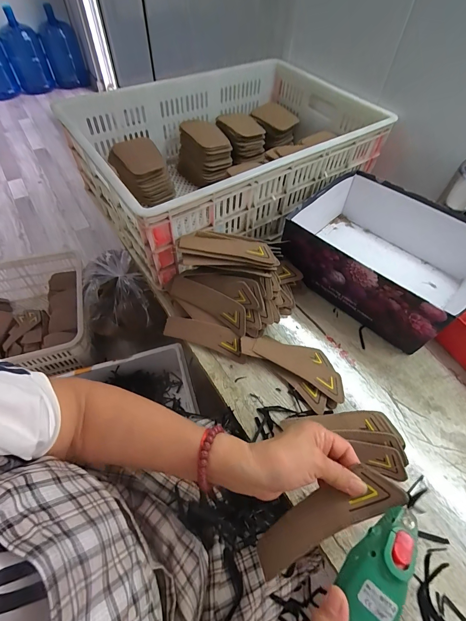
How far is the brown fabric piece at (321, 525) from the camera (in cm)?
28.8
